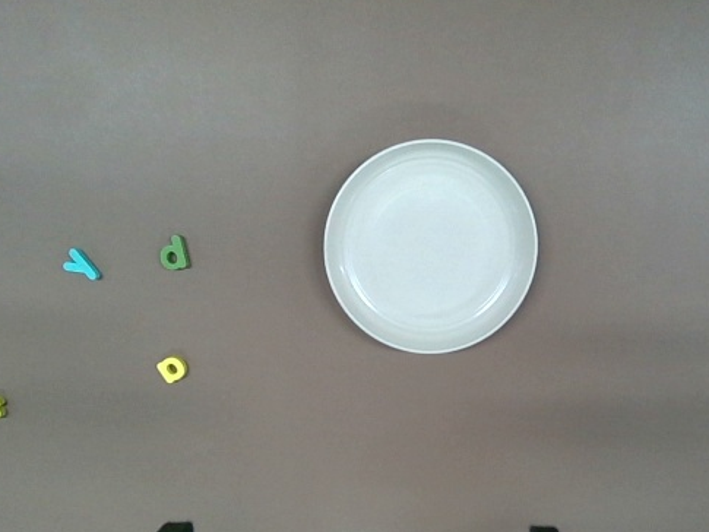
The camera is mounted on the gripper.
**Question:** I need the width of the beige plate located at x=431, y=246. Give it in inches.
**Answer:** It measures about 7.9 in.

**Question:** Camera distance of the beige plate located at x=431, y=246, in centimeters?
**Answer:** Estimated at 54.3 cm.

